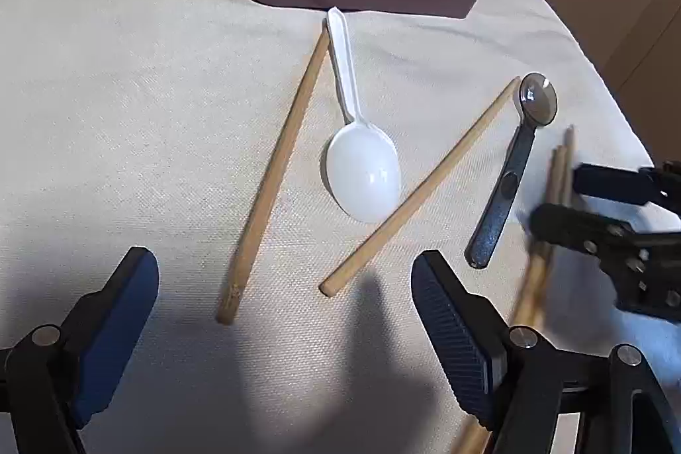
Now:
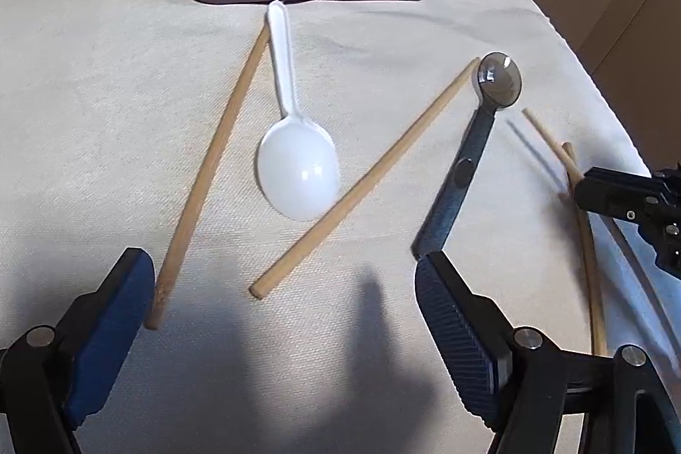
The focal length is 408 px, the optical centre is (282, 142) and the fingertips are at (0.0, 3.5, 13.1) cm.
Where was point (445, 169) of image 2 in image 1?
[492, 180]
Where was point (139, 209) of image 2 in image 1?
[207, 204]
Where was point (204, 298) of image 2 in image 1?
[272, 294]
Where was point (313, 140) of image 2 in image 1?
[379, 146]
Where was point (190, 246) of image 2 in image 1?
[262, 242]
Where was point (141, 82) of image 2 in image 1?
[205, 77]
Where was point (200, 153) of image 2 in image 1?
[267, 151]
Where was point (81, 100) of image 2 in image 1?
[142, 91]
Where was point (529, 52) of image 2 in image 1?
[561, 75]
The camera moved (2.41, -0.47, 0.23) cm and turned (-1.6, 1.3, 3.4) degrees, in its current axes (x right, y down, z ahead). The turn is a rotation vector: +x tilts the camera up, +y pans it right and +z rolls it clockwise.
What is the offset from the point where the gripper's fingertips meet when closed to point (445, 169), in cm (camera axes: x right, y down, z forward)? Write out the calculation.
Match in image 1: (492, 180)
Lens distortion: too large to triangulate
Estimated depth ≈ 18.6 cm
Right of the camera ≈ 7.8 cm
Down from the camera ≈ 1.3 cm
From the fingertips = (right, down, depth) - fingertips = (7.8, 1.3, 18.6) - (0.0, 3.5, 13.1) = (7.8, -2.2, 5.5) cm
Would closing now pinch that exact spot? no
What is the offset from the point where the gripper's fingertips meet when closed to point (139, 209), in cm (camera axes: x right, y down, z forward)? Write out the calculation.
Match in image 1: (207, 204)
Lens distortion: too large to triangulate
Estimated depth ≈ 14.6 cm
Right of the camera ≈ -5.4 cm
Down from the camera ≈ 2.5 cm
From the fingertips = (right, down, depth) - fingertips = (-5.4, 2.5, 14.6) - (0.0, 3.5, 13.1) = (-5.4, -1.0, 1.5) cm
Would closing now pinch that exact spot? no
